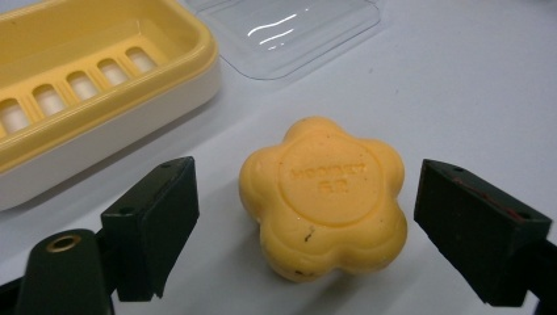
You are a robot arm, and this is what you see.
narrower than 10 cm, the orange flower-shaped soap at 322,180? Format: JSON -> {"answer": true}
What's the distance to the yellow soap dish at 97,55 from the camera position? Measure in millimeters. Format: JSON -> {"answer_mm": 169}
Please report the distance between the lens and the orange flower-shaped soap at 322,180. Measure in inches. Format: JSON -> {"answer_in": 3.9}
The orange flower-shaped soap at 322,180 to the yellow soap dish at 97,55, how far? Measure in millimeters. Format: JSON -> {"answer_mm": 157}
